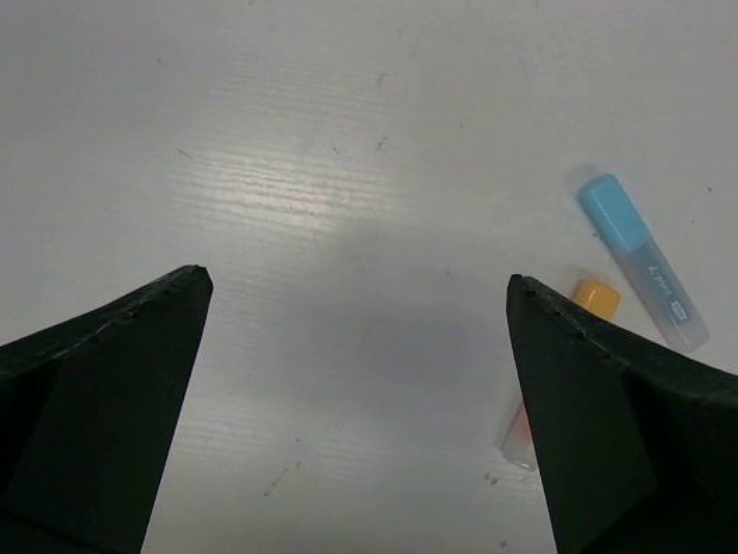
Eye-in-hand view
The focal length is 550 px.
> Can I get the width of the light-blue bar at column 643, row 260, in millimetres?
The breadth of the light-blue bar at column 643, row 260 is about 25 mm.
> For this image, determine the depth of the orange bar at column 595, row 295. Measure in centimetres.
The camera is separated from the orange bar at column 595, row 295 by 32.1 cm.
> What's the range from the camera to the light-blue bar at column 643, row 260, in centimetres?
The estimated depth of the light-blue bar at column 643, row 260 from the camera is 32.2 cm.
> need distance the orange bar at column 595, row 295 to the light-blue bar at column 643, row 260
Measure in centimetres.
A string stretched from the orange bar at column 595, row 295 to the light-blue bar at column 643, row 260 would measure 3.5 cm.
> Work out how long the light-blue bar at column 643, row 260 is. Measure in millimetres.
The longest side of the light-blue bar at column 643, row 260 is approximately 121 mm.
